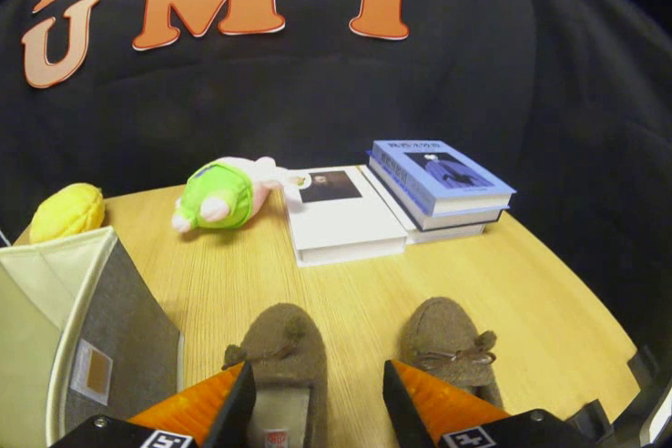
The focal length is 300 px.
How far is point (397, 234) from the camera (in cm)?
40.7
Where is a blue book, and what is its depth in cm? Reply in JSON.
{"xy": [446, 180], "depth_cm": 41.7}
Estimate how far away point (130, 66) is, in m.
0.47
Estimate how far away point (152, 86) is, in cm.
52.2
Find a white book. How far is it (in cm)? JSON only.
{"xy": [345, 226], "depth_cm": 42.6}
